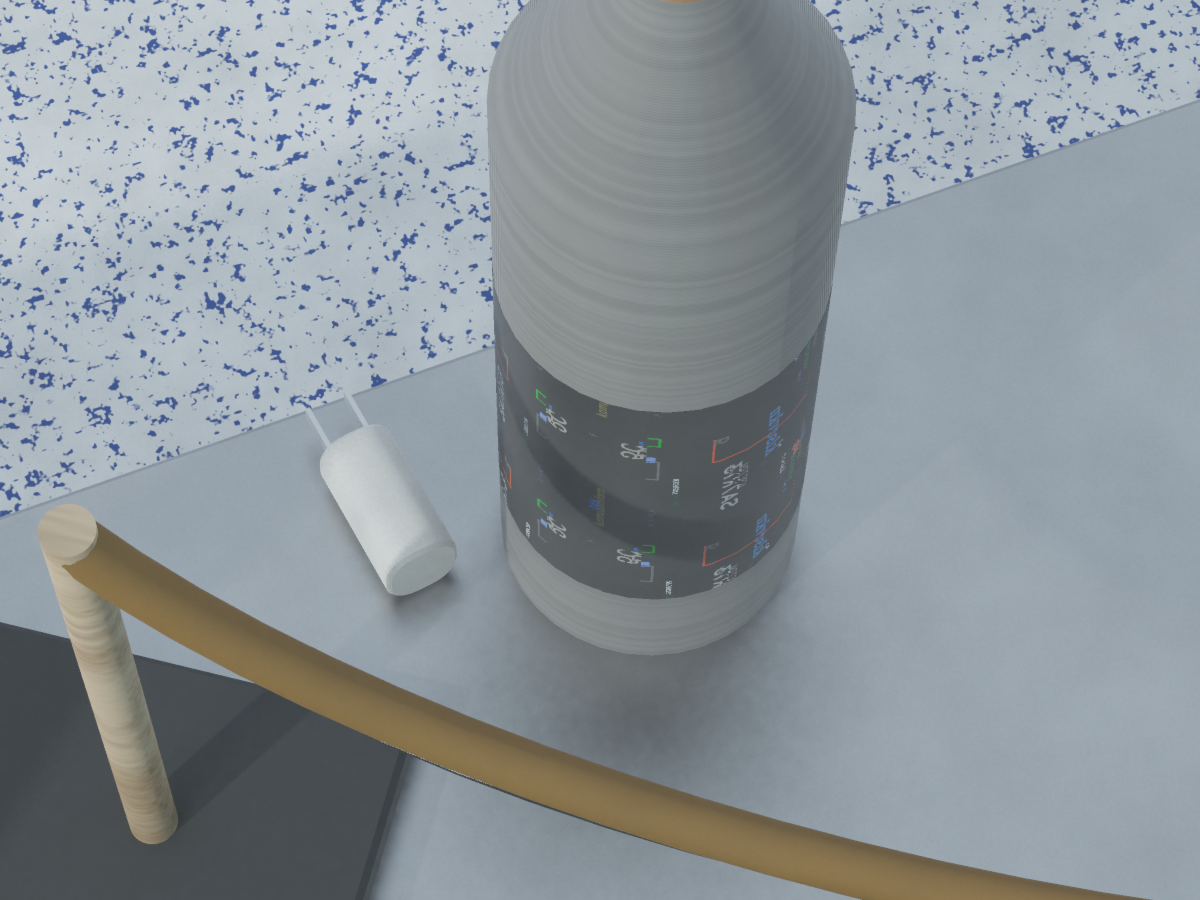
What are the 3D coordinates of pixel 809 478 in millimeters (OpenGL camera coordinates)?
(63, -9, -1034)

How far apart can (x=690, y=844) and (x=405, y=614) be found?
0.594 ft

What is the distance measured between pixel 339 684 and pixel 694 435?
116mm

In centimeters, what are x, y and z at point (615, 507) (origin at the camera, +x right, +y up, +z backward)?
(0.4, -1.5, -92.2)

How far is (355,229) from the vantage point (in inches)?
71.08

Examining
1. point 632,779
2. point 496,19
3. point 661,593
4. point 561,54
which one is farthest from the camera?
point 496,19

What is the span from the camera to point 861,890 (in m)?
0.856

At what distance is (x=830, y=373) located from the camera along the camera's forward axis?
1050mm

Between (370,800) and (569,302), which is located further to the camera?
(370,800)

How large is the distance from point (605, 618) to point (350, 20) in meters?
0.929

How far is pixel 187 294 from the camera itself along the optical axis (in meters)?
1.787

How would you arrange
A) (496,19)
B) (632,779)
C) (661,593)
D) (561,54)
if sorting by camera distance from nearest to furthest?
(561,54), (632,779), (661,593), (496,19)

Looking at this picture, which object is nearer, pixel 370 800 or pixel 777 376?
pixel 777 376

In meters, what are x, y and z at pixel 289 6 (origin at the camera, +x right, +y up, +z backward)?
(-0.168, 0.240, -1.867)

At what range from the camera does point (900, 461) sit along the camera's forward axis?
3.401 feet

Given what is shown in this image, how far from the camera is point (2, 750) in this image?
97.6cm

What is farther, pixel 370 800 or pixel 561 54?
pixel 370 800

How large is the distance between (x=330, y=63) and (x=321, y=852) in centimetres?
94.6

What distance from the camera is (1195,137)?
108.9 cm

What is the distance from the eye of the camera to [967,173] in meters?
1.825

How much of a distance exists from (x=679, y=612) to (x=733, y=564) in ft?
0.087

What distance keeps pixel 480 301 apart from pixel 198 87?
0.201 m

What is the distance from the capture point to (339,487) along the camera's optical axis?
39.71 inches
